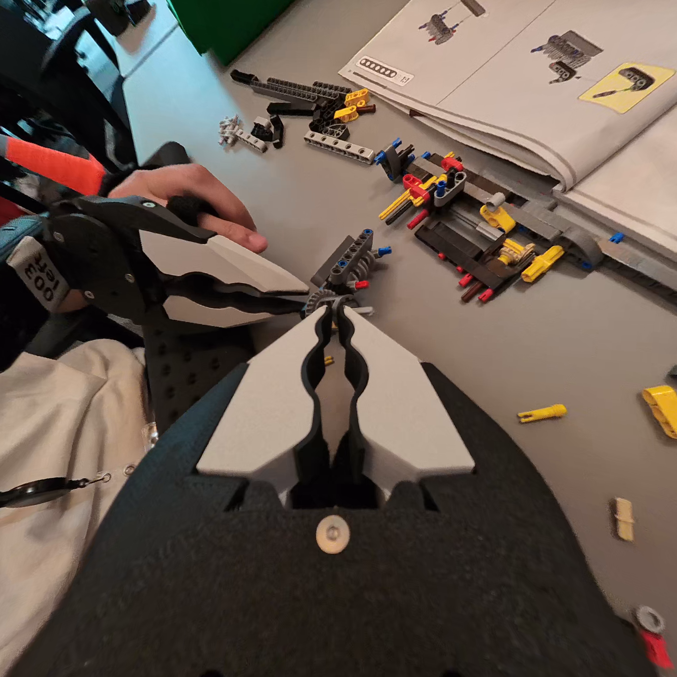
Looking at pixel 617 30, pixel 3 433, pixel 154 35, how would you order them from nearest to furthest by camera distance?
pixel 617 30 → pixel 3 433 → pixel 154 35

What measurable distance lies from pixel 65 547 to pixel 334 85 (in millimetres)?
444

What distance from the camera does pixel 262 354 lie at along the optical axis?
0.099 metres

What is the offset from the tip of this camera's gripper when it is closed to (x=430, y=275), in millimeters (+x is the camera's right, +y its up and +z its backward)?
(64, 28, -43)

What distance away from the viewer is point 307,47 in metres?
0.329

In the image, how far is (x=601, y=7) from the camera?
0.628 ft

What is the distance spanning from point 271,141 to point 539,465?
1.194 feet

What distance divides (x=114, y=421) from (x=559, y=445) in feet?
1.179

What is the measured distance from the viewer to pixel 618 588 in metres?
0.122

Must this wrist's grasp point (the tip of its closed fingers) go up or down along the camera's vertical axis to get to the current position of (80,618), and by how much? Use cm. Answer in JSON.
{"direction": "down", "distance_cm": 5.8}

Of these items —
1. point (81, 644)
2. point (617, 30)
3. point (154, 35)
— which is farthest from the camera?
point (154, 35)

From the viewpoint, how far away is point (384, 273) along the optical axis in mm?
210

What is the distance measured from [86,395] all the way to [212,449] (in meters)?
0.304

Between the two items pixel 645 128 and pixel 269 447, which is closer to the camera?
pixel 269 447

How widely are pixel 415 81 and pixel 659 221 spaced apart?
0.690 ft

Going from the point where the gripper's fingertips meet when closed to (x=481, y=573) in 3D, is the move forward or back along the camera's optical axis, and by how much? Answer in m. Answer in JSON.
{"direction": "back", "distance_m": 0.107}

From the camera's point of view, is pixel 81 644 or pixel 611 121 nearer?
pixel 81 644

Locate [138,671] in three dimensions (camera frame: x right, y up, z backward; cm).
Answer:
(-2.6, -4.3, -3.7)

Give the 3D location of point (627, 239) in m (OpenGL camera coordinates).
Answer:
(0.160, 0.055, -0.157)

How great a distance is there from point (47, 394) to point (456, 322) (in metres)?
0.367

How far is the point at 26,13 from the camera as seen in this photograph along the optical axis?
8.924ft

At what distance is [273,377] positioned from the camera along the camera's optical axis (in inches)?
3.51

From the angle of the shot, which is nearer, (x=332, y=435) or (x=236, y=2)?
(x=332, y=435)

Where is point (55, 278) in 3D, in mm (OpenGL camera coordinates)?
(-180, 38, -181)

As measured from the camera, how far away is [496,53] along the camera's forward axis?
0.216 metres

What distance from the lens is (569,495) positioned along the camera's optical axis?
13.7 centimetres

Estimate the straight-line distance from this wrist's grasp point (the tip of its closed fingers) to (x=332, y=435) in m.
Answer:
0.089
